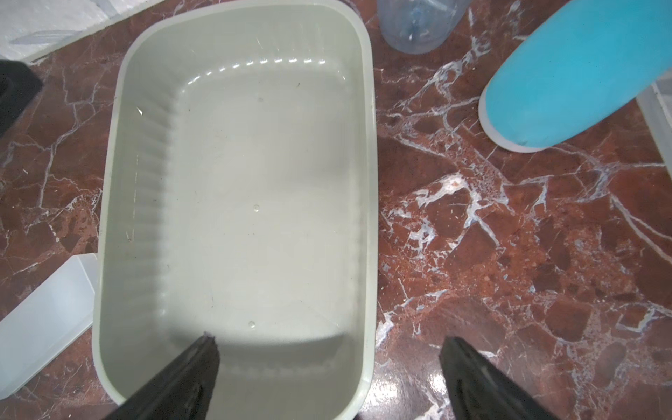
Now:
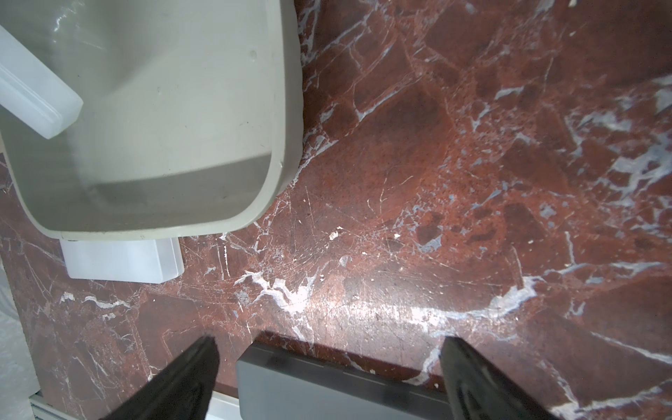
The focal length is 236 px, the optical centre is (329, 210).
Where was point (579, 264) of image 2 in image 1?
[410, 298]
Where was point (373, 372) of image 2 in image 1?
out of view
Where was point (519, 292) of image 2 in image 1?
[384, 325]
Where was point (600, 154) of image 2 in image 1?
[402, 230]
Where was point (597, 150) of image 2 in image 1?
[400, 228]
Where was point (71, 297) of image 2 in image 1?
out of view
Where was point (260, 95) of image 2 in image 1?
[196, 206]
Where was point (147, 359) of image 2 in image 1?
out of view
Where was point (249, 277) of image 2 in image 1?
hidden
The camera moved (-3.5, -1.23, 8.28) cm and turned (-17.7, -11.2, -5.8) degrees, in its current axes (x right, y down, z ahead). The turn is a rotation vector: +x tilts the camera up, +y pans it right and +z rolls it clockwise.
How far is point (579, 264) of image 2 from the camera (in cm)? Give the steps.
Same point in image 1: (410, 298)
Lens distortion: small
With the camera's turn undone = (410, 298) rotated by (17.7, 11.2, 5.8) degrees = (452, 235)
Shift in x = 452 - 579 = -127 px
Pixels from centre = 452 - 329 = 123 px
Depth = (focal length * move right - pixels from centre * move ahead) / shift = (236 * (-3.5) - 123 * 8.28) / (-127) = (-826 - 1018.44) / (-127) = -1844.44 / (-127) = 14.5 cm
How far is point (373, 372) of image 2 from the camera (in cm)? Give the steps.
Same point in image 1: out of view, so can't triangulate
Estimated depth: about 21.0 cm
